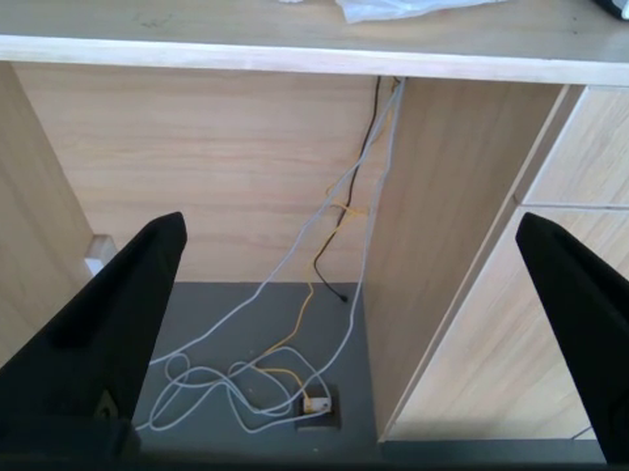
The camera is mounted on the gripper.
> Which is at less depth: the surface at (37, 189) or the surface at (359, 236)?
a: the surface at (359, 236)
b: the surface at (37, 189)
b
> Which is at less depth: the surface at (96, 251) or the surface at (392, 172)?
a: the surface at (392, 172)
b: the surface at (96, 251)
a
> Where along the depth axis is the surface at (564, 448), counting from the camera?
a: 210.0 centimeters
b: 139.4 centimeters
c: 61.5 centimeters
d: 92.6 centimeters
d
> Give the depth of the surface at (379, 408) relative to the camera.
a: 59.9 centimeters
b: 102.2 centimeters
b
